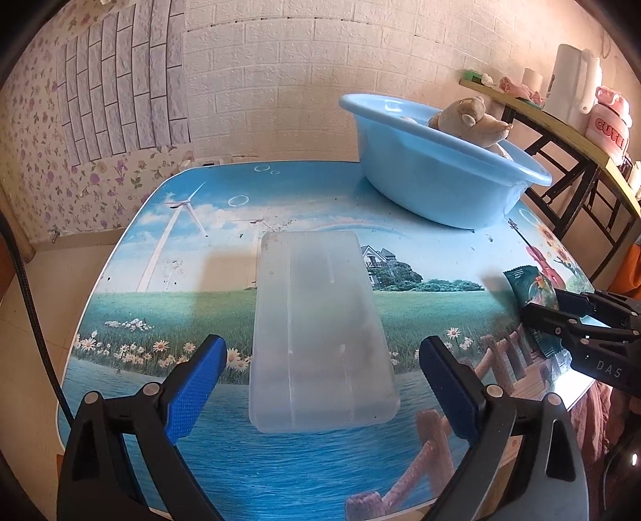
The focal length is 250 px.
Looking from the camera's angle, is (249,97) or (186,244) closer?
(186,244)

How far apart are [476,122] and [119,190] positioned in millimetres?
1145

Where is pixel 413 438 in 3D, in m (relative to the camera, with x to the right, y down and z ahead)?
(0.046, 0.085, 0.095)

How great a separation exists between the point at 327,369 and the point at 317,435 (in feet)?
0.119

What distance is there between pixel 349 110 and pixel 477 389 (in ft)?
0.701

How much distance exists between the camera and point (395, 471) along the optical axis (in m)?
0.084

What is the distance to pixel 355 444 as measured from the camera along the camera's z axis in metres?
0.094

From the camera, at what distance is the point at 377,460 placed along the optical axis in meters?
0.088

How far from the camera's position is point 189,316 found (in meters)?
0.136

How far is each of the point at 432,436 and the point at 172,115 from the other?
928 millimetres

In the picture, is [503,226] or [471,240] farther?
[503,226]

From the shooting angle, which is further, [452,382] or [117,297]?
[117,297]

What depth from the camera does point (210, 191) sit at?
0.242 m

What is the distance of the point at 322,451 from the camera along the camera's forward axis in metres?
0.091

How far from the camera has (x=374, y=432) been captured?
0.099 metres

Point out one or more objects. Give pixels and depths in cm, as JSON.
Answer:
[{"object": "translucent plastic box", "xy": [321, 333], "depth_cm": 13.7}, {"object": "picture-printed table", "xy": [192, 297], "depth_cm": 14.6}]

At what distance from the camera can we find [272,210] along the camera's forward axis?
0.219 metres

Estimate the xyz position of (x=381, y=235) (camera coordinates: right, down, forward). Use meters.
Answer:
(0.051, -0.028, 0.205)
